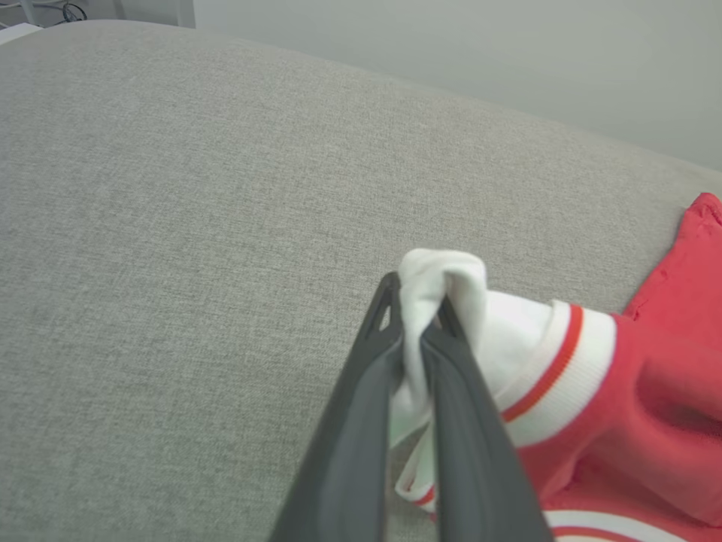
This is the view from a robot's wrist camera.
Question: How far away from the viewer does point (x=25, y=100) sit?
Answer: roughly 24.9 centimetres

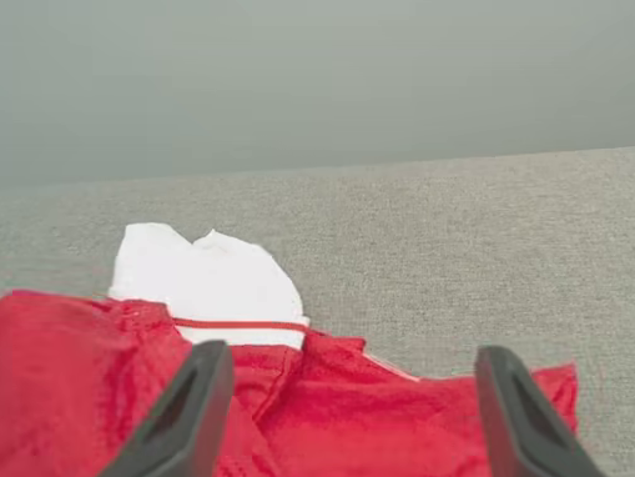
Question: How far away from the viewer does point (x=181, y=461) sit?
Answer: roughly 8.0 centimetres

